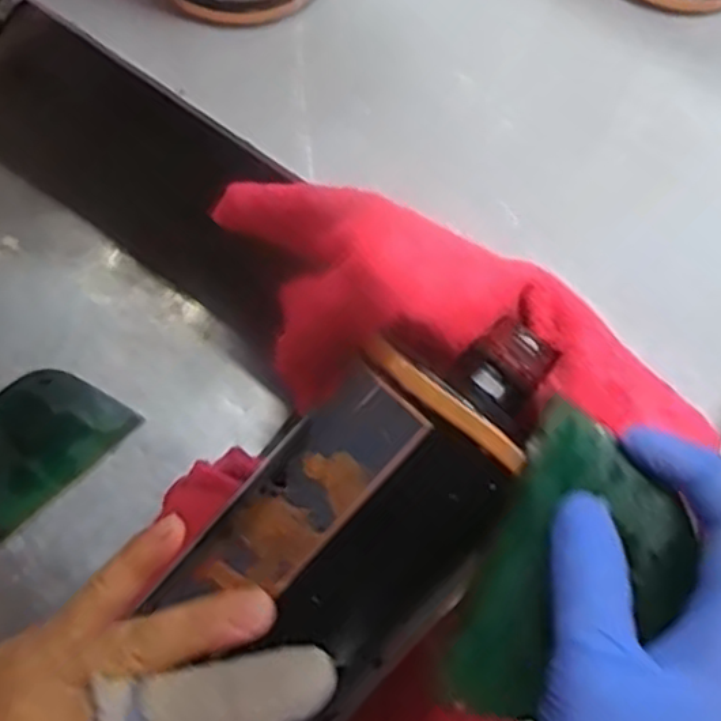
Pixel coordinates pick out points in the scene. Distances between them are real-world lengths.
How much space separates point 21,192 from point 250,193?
17.2cm

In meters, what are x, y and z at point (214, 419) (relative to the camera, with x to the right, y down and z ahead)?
(-0.071, 0.028, 0.426)

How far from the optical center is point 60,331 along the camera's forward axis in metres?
0.436

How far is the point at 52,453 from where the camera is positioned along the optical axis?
16.22 inches

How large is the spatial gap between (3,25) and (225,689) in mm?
411

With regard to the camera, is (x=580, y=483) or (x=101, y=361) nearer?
(x=580, y=483)

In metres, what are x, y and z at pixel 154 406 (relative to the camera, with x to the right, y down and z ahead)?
(-0.101, 0.022, 0.429)

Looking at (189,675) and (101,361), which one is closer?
(189,675)

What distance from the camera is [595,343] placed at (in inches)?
11.96

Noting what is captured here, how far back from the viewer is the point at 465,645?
27.2 cm

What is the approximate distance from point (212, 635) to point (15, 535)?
0.612 feet

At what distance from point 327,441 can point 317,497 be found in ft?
0.076

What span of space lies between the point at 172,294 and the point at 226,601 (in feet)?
0.728

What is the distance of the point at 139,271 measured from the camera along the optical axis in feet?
1.480

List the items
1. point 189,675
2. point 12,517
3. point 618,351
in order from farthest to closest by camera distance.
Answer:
point 12,517, point 618,351, point 189,675

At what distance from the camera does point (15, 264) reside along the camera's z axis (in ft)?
1.481

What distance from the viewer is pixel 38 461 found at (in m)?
0.409

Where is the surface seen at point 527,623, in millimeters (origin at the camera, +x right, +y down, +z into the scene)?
(49, 78, 270)

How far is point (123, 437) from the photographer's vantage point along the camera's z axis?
0.425 meters

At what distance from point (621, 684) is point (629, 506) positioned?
0.057 meters

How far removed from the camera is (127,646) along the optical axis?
0.880 feet

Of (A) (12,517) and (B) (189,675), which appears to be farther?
(A) (12,517)

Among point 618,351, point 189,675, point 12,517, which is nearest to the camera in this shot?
point 189,675
